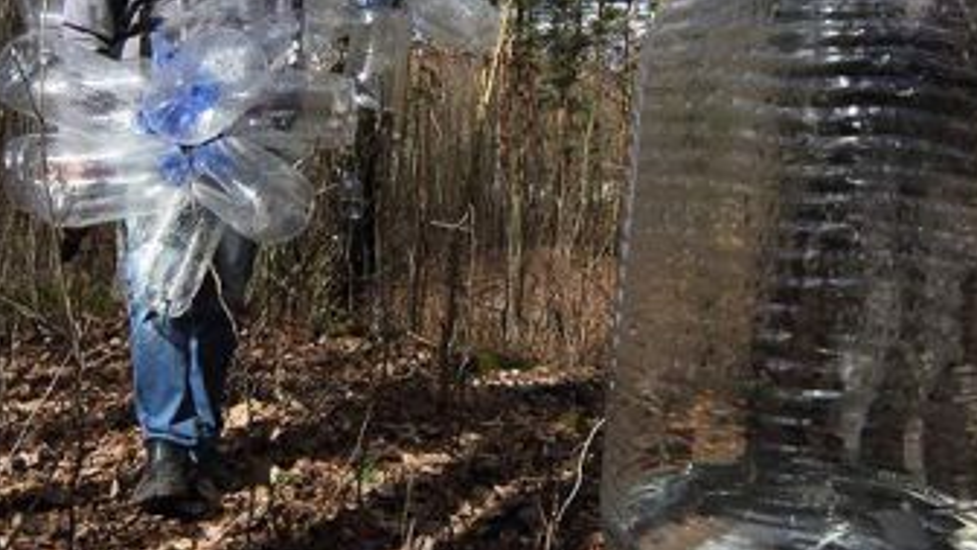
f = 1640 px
[INFO] estimated depth of the bundle of empty plastic bottles at x=167, y=135: 11.9 ft.
[INFO] the blue jeans observed depth: 12.5 ft.
[INFO] point x=373, y=13 distance from lens: 13.6 ft.
[INFO] nearer item, point x=740, y=405 vs point x=123, y=36: Point x=740, y=405.
[INFO] depth at point x=969, y=53: 5.9 ft.
